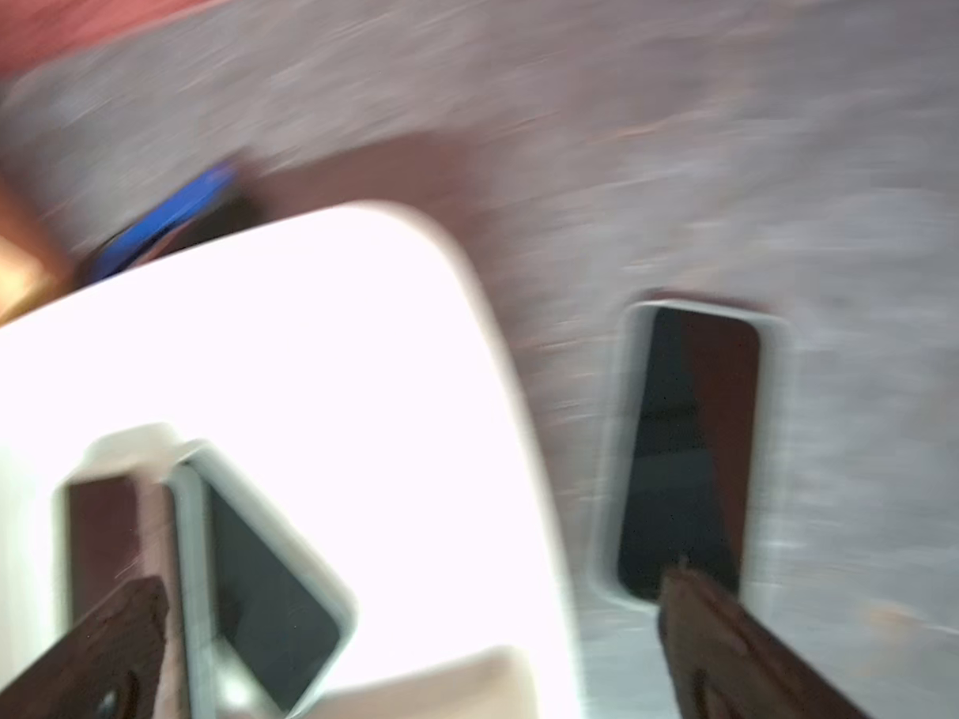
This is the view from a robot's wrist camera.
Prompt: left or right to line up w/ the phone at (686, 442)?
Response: The phone at (686, 442)? right.

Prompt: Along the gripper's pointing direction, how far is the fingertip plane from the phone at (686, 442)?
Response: Something like 0.166 m.

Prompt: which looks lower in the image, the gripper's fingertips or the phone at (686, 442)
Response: The gripper's fingertips are lower in the image.

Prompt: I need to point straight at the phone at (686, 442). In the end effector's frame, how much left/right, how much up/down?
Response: Move the gripper 0.150 m right and 0.101 m down.

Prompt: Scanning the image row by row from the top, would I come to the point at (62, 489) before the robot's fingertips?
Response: Yes.

